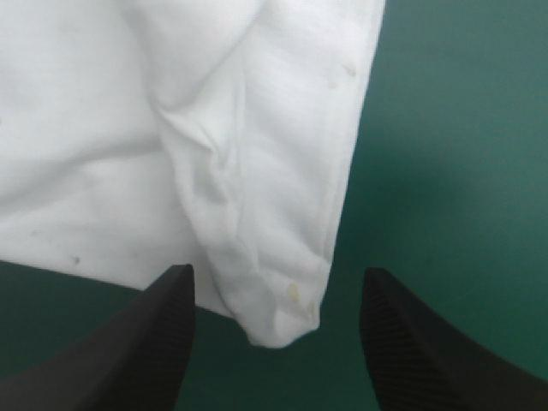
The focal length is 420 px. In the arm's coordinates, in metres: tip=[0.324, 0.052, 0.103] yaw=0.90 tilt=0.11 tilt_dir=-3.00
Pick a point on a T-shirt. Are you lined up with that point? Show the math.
T-shirt: pixel (274, 309)
Going straight down, the gripper lands at: (281, 267)
Gap right in the picture: about -0.002 m
Gap up in the picture: about -0.012 m
Picture right, in the arm's axes = (cos(yaw), sin(yaw)) = (cos(0.90), sin(0.90)) = (0.622, 0.783)
Picture up, in the arm's axes = (-sin(yaw), cos(yaw)) = (-0.783, 0.622)
Move = gap right * picture right + gap up * picture up = -0.002 * (0.622, 0.783) + (-0.012) * (-0.783, 0.622) = (0.008, -0.009) m
New position = tip + move = (0.324, 0.052) + (0.008, -0.009) = (0.332, 0.043) m
Length of the move = sqrt(0.008^2 + (-0.009)^2) = 0.012 m
Lined up (within 0.02 m)? 0.012 < 0.02, so yes
